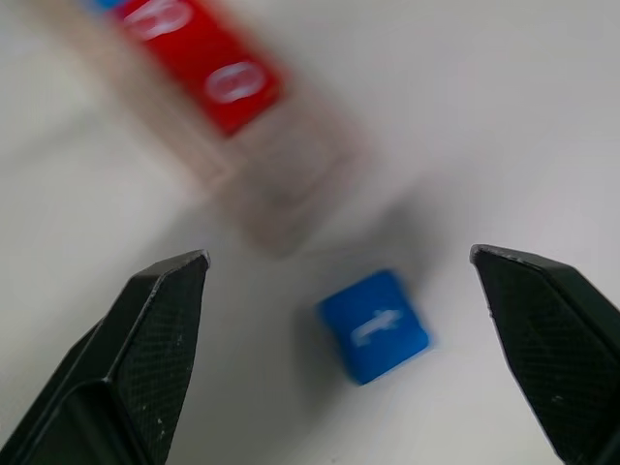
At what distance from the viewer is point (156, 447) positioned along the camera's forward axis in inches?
2.60

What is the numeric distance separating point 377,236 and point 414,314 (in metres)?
0.036

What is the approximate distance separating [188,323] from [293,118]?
99 millimetres

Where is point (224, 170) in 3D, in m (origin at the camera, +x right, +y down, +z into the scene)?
(-0.031, -0.024, 0.148)

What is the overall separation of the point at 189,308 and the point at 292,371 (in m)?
0.060

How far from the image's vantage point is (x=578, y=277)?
72 mm

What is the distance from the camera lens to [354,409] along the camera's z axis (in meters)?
0.130

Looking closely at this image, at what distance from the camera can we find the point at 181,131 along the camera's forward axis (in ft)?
0.482

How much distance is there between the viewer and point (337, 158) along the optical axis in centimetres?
15.6

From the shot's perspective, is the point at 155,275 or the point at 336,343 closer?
the point at 155,275

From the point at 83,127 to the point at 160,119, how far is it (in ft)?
0.099

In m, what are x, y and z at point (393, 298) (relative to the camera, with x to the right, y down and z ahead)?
(0.030, 0.023, 0.131)

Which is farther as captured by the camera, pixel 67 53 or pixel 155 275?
pixel 67 53

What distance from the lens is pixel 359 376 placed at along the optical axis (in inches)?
4.81

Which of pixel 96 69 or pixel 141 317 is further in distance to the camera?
pixel 96 69

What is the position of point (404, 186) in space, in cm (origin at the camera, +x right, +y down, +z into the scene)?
(4.1, -1.9, 15.9)

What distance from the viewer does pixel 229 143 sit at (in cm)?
14.9

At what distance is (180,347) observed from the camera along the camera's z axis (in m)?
0.079

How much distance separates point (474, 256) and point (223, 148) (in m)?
0.098

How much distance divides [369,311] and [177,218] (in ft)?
0.259

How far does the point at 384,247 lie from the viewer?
15.1 centimetres
